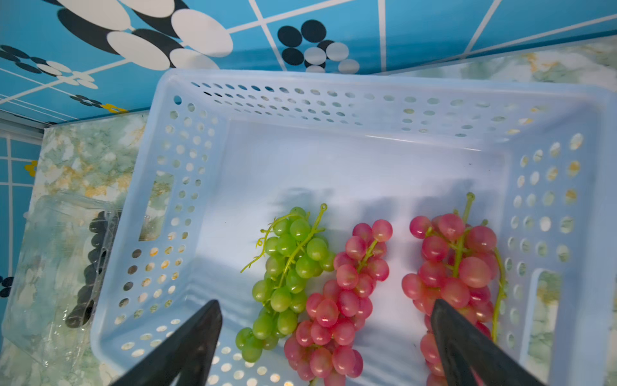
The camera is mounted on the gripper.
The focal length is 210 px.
Homework: in the wrist camera image, how far above or below the gripper axis is the basket near (258, 142) (millimeters)? Format: JSON Count up as positive. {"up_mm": 19}
Give the depth of the basket near (258, 142) relative to the camera. Answer in millimeters. Format: JSON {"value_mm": 259}
left shift needed to align gripper with the basket near (258, 142)? Format: JSON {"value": true}
